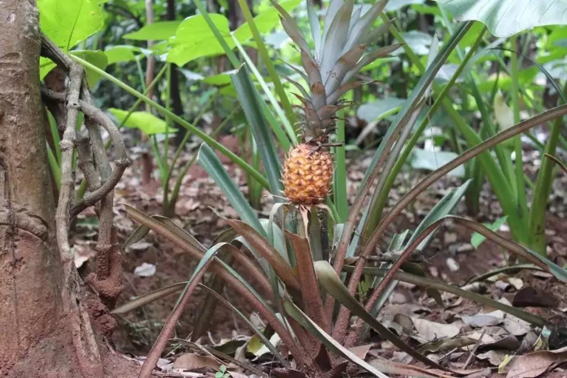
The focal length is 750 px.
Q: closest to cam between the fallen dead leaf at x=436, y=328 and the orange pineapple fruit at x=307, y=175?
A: The orange pineapple fruit.
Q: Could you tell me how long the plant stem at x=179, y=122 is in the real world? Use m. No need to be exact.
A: About 0.5 meters.
